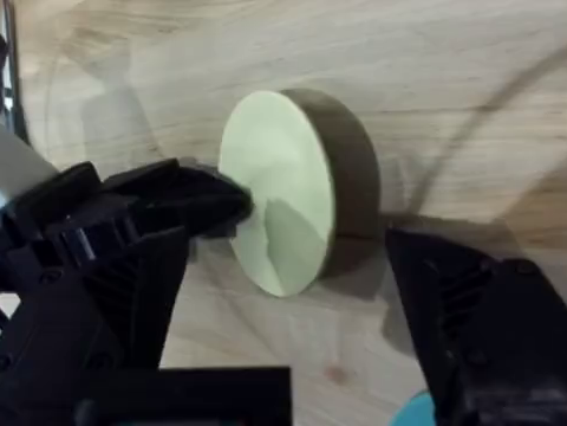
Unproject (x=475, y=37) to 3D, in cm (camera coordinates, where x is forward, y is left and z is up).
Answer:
(19.3, -8.6, 7.9)

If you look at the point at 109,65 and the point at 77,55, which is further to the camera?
the point at 77,55

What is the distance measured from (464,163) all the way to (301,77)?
103 millimetres

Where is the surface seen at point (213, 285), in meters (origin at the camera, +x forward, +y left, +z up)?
(0.313, 0.051, -0.052)

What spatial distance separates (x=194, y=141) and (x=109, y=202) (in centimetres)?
8.5

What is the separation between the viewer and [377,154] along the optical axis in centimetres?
22.7

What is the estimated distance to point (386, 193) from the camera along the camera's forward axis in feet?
0.742

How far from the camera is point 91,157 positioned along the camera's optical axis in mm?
386

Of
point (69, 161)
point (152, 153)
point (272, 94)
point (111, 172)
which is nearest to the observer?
point (272, 94)

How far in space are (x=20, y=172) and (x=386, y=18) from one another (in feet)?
0.746

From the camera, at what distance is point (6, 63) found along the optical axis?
0.445m

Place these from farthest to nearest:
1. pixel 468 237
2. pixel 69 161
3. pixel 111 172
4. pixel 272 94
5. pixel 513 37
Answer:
pixel 69 161 → pixel 111 172 → pixel 272 94 → pixel 468 237 → pixel 513 37

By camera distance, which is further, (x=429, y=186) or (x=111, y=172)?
(x=111, y=172)

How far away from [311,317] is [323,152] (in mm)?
111

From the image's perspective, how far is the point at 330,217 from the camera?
20.4 centimetres

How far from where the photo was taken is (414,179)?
21.7cm

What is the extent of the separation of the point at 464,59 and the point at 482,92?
0.057ft

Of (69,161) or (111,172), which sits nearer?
(111,172)

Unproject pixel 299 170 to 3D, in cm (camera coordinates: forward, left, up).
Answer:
(22.2, -0.8, 2.2)

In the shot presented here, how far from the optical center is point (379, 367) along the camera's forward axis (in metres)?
0.241

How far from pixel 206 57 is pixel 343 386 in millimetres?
227

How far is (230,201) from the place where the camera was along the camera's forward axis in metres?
0.255

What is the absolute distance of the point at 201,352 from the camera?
0.330 meters
